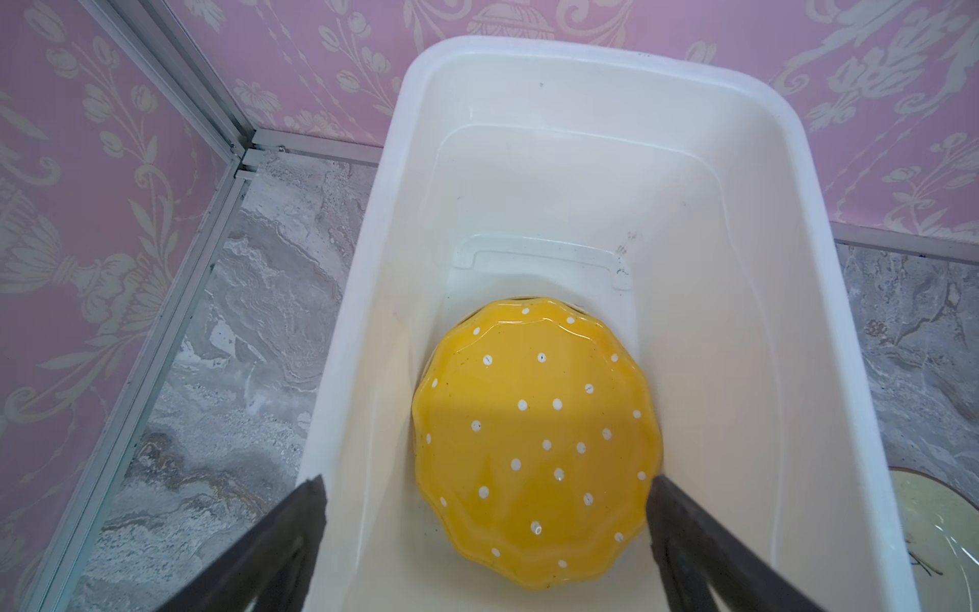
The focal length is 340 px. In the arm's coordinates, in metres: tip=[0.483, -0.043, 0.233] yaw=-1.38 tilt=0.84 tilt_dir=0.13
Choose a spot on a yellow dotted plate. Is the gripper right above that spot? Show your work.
Yellow dotted plate: at (534, 445)
Where the gripper would land: (471, 464)
Error right in the picture ~ 0.042 m
Error up in the picture ~ 0.010 m
Picture right, in the arm's axes = (cos(yaw), sin(yaw)) = (cos(-1.38), sin(-1.38)) = (0.190, -0.982)
Picture up, in the arm's axes = (-sin(yaw), cos(yaw)) = (0.982, 0.190)
Move = error right * picture right + error up * picture up = 0.042 * (0.190, -0.982) + 0.010 * (0.982, 0.190) = (0.018, -0.039) m
Goal = tip + move = (0.483, -0.043) + (0.018, -0.039) = (0.501, -0.082) m
Length of the move = sqrt(0.018**2 + (-0.039)**2) = 0.043 m
Lined up (within 0.02 m)? 0.043 >= 0.02, so no
